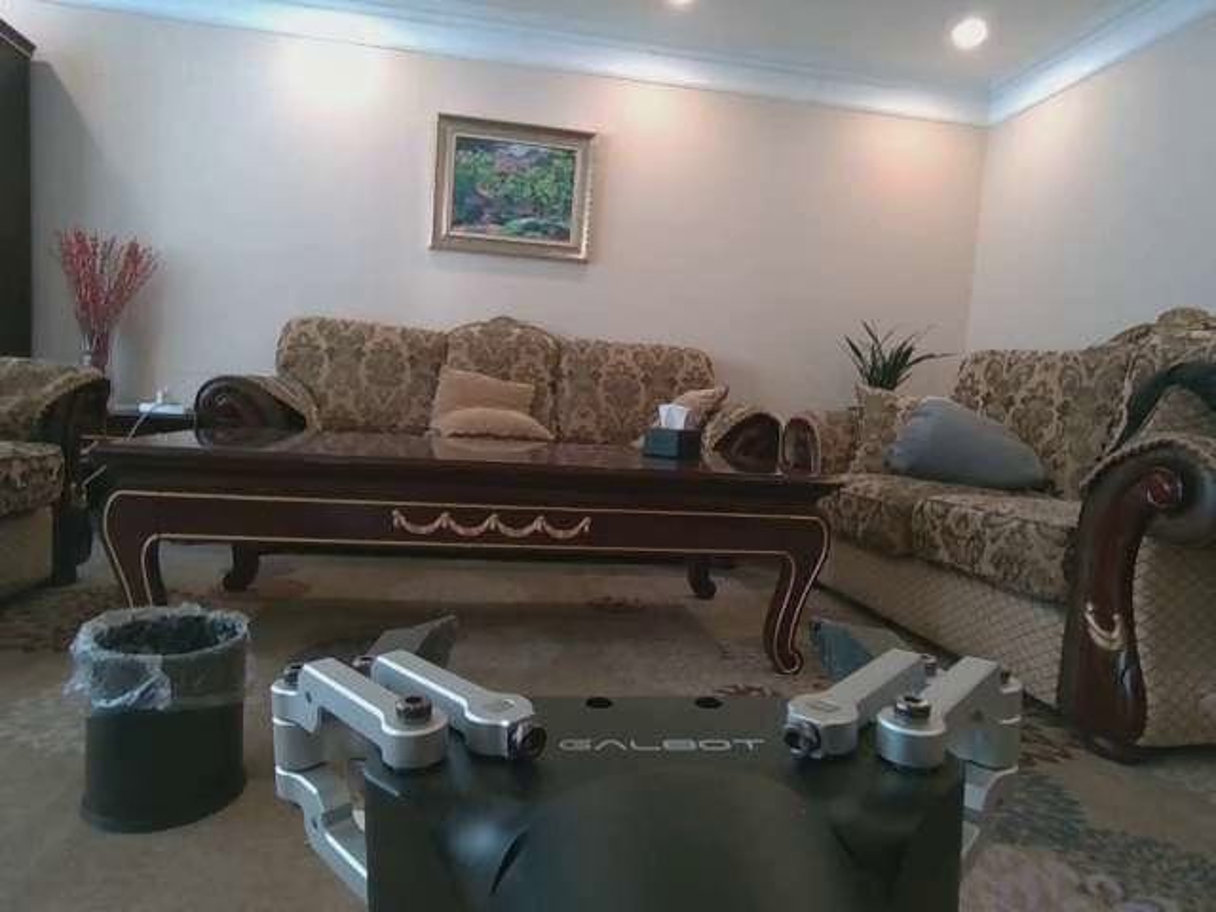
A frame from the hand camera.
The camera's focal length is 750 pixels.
1. longest dimension the bin at pixel column 164, row 713
(Unit: m) No need to be exact.
0.4 meters or so.
2. Depth reading at the bin at pixel column 164, row 713? (Unit: m) No need to be exact.
Somewhere near 1.1 meters.
3. What distance separates the table at pixel column 458, row 491 from the camera? (Unit: m) No need to be exact.
Close to 1.7 meters.
